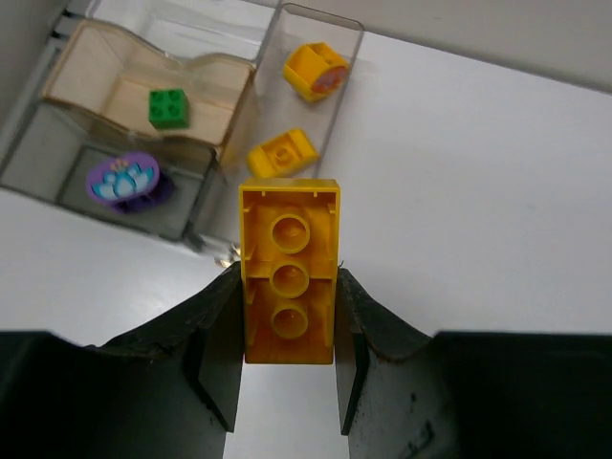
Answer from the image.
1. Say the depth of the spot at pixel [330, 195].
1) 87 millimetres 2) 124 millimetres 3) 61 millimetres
2
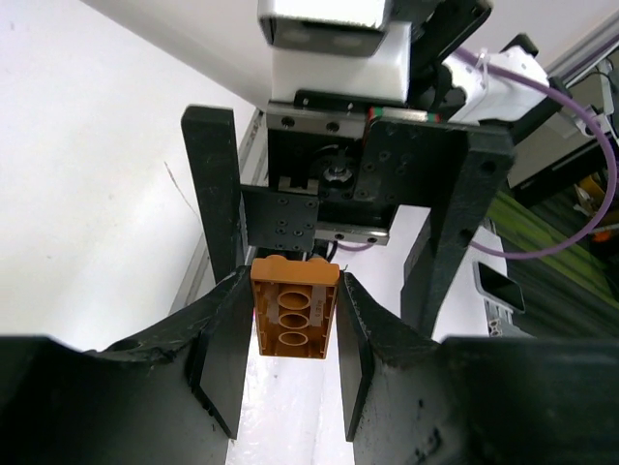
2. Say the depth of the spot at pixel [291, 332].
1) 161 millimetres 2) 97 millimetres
1
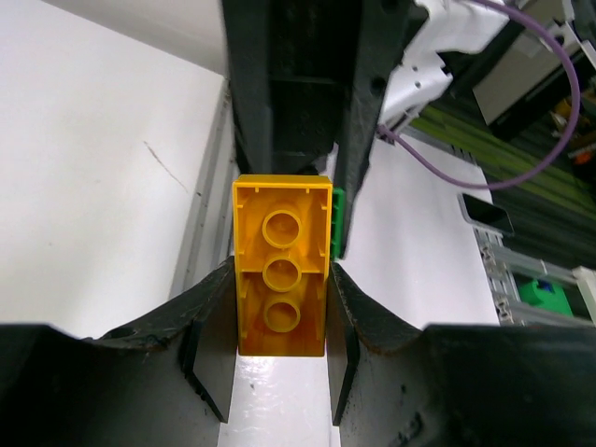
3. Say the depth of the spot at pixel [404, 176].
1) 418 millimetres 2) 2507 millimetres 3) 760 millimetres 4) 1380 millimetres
3
